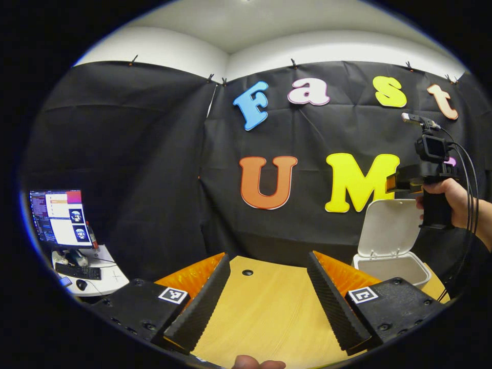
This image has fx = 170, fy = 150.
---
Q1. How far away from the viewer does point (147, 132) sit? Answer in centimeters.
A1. 67.6

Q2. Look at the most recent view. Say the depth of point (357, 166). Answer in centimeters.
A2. 58.9

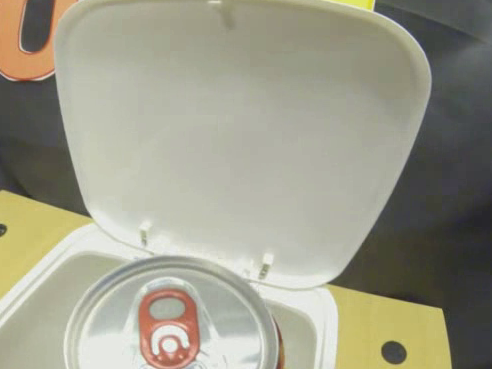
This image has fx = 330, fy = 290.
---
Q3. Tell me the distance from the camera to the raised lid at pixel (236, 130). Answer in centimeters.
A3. 16.0

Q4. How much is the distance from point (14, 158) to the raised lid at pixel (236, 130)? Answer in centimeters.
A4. 72.9

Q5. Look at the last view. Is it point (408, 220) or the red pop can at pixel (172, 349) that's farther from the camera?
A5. point (408, 220)

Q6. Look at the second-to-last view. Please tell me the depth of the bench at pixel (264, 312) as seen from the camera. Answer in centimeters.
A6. 38.8

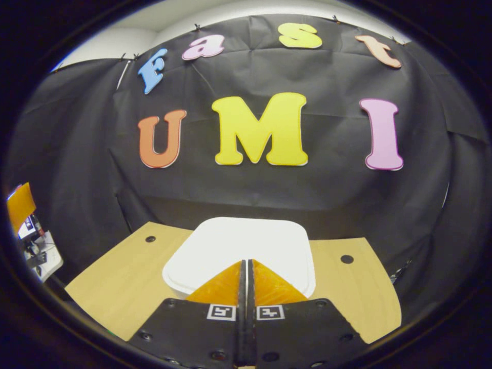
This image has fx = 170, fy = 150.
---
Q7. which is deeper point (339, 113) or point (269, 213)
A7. point (269, 213)

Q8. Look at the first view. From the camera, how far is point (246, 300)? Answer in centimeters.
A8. 46.0

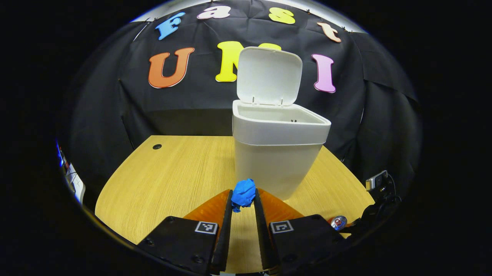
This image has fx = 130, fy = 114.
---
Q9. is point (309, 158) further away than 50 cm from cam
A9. no

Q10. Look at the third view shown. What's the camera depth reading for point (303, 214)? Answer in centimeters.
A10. 58.3

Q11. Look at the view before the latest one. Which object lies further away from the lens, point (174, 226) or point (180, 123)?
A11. point (174, 226)

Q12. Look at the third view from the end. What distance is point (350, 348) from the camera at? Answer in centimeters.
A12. 45.3

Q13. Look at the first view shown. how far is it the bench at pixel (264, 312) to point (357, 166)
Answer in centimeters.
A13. 75.1

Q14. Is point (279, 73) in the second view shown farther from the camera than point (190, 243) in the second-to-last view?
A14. no

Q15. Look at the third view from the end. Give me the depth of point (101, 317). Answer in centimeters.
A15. 8.9

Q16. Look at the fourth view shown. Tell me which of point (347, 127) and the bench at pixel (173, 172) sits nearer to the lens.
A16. bench at pixel (173, 172)

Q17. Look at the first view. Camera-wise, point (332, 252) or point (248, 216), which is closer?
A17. point (332, 252)

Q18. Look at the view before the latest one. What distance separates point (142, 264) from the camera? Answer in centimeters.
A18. 46.5

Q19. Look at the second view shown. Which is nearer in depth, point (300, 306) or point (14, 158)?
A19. point (300, 306)

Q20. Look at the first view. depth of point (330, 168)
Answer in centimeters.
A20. 64.9

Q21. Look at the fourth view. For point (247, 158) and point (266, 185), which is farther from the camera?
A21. point (266, 185)

